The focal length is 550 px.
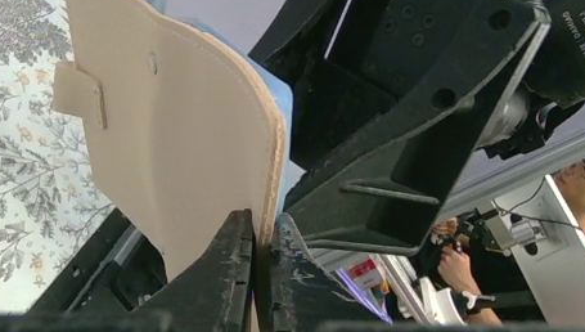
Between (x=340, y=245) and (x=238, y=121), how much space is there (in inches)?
3.15

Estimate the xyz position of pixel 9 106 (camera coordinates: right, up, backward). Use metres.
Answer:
(-0.265, 0.056, -0.502)

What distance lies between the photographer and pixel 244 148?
0.454 feet

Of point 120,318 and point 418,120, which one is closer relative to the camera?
point 120,318

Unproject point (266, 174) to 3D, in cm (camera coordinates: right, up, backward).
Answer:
(-0.6, -0.2, -12.5)

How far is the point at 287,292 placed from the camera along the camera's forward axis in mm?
89

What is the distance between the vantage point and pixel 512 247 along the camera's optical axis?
3.722ft

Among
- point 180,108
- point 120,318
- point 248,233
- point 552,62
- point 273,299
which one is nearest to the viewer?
point 120,318

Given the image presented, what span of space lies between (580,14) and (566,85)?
32 mm

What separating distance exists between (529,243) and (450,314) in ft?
1.543

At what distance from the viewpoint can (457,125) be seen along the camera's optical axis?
0.675 feet

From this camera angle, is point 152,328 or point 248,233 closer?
point 152,328

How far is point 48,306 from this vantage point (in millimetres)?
440

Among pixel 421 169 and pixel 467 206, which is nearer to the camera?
pixel 421 169

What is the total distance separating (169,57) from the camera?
0.167 metres

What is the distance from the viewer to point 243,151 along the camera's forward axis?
13.9 cm

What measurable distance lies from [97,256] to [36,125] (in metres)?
0.140

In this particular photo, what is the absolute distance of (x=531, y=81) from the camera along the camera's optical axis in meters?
0.267

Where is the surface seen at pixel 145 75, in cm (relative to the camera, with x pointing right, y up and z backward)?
(-4.9, 3.0, -18.2)

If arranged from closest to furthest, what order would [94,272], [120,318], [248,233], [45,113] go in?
[120,318], [248,233], [94,272], [45,113]

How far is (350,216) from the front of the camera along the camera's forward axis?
7.86 inches

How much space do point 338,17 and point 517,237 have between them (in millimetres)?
940
